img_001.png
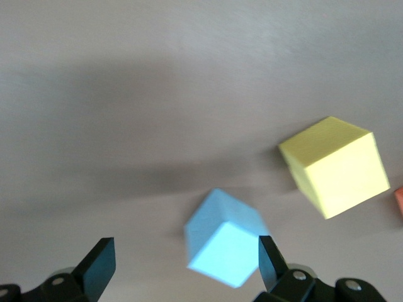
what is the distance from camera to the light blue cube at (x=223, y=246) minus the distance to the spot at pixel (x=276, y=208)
About -6.2cm.

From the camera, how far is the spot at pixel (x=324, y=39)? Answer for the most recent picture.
About 22.5cm.

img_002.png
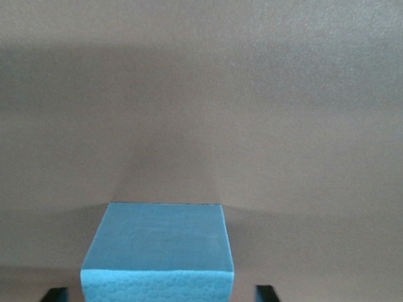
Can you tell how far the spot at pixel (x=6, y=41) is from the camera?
About 16.3cm.

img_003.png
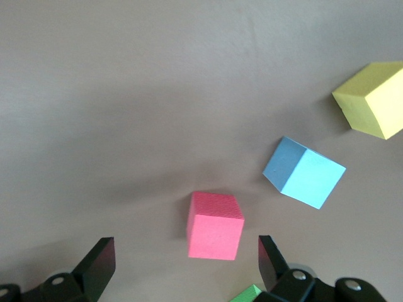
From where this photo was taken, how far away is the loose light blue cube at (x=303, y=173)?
About 27.8cm.

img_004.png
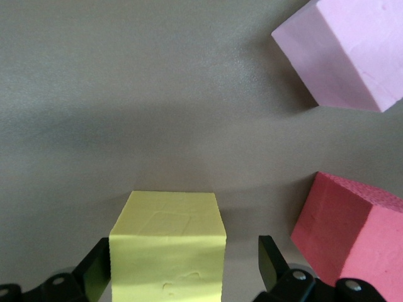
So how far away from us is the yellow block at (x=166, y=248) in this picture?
About 12.6cm.

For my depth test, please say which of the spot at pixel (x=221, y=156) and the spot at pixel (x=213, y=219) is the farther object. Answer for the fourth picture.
The spot at pixel (x=221, y=156).

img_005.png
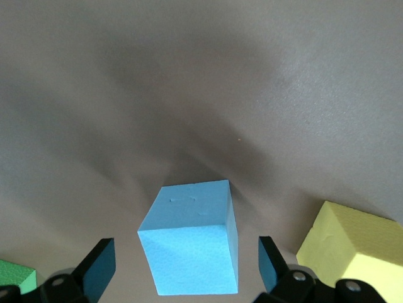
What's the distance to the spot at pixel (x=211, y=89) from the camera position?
About 18.2cm.

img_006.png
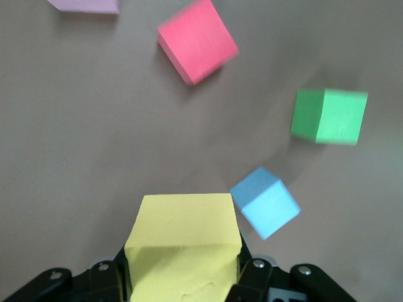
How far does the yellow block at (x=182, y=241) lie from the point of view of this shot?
About 12.0cm.

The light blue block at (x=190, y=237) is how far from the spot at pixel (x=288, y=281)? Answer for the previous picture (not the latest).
About 7.1cm.

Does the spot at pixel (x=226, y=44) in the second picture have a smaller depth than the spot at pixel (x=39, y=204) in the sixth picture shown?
Yes.

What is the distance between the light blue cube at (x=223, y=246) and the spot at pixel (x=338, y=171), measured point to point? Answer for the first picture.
About 12.0cm.

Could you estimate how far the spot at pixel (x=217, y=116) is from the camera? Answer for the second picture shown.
About 17.6cm.

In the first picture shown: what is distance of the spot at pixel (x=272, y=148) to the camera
About 25.8cm.

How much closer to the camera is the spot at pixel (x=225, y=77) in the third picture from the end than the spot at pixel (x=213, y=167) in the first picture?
9.1cm.

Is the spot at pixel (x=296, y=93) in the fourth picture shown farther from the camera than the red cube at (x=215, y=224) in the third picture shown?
No.

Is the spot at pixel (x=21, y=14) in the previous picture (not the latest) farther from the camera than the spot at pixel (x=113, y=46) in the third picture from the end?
Yes.

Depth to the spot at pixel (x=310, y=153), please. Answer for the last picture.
About 36.9cm.

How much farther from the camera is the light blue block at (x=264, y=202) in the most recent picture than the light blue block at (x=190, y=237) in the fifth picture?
15.0cm.

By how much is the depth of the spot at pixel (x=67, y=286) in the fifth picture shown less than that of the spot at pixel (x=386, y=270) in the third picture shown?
31.9cm.

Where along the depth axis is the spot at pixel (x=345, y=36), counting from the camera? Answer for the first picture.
About 22.6cm.

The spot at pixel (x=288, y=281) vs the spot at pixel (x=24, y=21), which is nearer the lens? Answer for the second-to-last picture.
The spot at pixel (x=288, y=281).

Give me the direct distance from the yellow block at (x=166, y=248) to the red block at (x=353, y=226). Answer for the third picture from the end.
About 11.0cm.

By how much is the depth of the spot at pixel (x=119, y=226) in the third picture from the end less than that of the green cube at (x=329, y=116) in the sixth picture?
16.0cm.

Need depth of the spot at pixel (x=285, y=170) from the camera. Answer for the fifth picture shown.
About 19.5cm.

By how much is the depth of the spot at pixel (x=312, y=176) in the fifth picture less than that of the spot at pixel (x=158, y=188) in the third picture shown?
13.8cm.

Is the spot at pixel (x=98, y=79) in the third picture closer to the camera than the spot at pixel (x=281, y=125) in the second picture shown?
No.

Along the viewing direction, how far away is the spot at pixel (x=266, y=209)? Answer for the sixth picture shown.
About 31.0cm.

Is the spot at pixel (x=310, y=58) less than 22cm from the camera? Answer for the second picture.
Yes.

